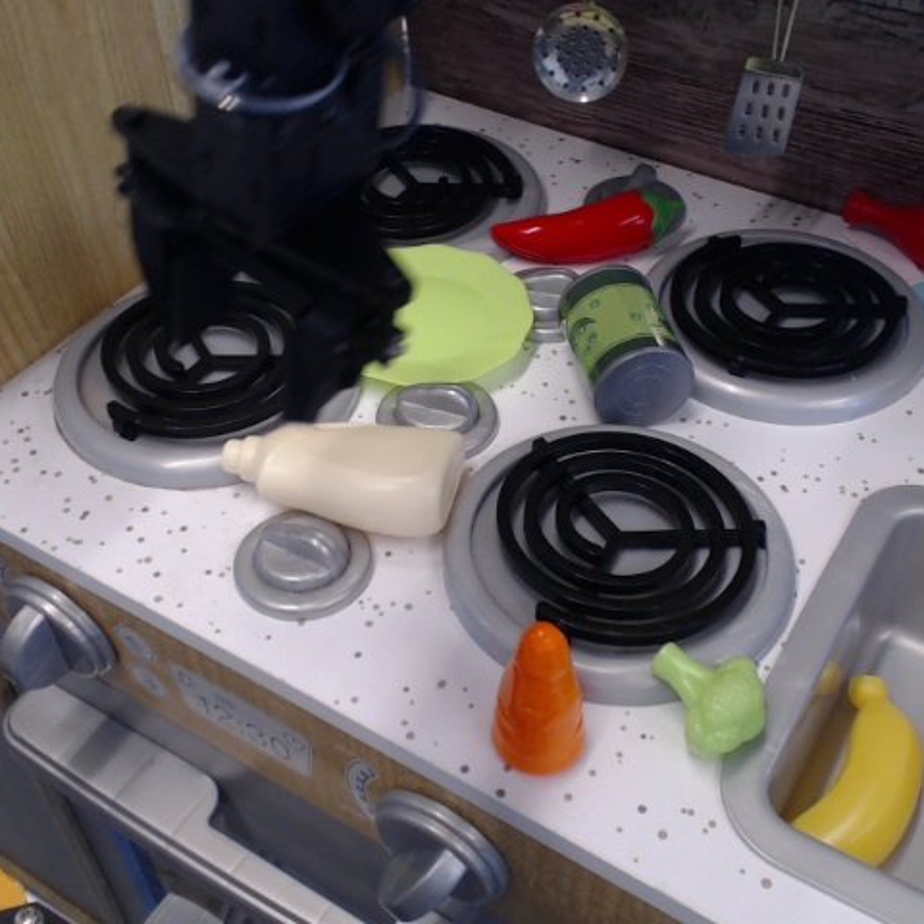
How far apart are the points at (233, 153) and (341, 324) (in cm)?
5.2
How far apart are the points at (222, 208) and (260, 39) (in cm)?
5.9
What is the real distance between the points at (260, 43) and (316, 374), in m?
0.10
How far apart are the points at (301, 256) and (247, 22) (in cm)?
6.4
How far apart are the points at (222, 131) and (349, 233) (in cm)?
4.3
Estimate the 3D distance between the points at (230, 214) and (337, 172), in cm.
3.2
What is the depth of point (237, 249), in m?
0.33
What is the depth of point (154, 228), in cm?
33.3
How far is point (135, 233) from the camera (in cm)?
34.1
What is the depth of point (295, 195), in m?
0.31
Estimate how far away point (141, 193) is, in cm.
33.4
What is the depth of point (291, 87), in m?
0.28
